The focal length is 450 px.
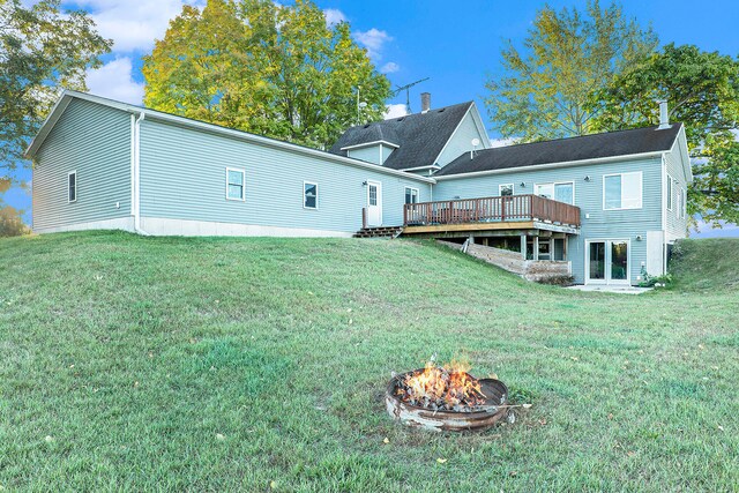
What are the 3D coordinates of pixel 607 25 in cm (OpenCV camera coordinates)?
(1395, -1290, 2627)

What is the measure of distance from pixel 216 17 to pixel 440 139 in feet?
54.4

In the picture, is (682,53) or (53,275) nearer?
(53,275)

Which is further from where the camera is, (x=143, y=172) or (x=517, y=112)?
(x=517, y=112)

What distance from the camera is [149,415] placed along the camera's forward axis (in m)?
3.36

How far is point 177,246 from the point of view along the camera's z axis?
1066cm

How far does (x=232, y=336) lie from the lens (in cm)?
532

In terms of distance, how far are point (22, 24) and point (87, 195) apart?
1146 centimetres

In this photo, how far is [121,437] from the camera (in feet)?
9.93

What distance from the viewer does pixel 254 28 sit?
28266mm

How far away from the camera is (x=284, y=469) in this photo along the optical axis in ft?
8.70

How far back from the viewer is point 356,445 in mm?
2979

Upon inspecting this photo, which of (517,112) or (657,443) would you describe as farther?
(517,112)

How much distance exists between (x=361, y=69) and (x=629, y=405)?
30.1 m

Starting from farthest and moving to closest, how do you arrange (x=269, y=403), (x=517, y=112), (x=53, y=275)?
(x=517, y=112) > (x=53, y=275) > (x=269, y=403)

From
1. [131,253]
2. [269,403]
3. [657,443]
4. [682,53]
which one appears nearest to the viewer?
[657,443]

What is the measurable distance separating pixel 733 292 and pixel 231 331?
13.3 meters

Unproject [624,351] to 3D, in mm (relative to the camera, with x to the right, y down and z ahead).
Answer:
(2980, 1230, 5254)

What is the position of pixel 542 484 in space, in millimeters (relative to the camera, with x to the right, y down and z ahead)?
(955, 1315, 2482)

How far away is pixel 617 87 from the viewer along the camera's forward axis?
23.8m

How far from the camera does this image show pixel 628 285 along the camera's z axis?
1683cm

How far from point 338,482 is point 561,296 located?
37.1 ft

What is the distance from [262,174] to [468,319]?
9796mm
